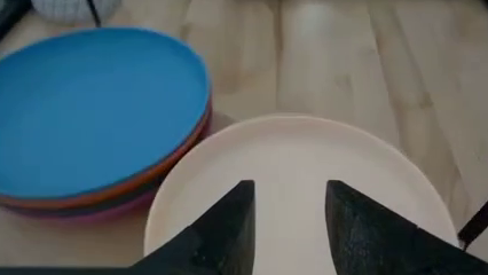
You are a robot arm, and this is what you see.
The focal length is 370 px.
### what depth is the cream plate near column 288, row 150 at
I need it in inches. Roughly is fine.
12

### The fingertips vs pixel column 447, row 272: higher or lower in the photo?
higher

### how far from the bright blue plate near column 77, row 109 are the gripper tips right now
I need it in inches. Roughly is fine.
11

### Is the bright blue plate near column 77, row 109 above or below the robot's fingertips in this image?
above

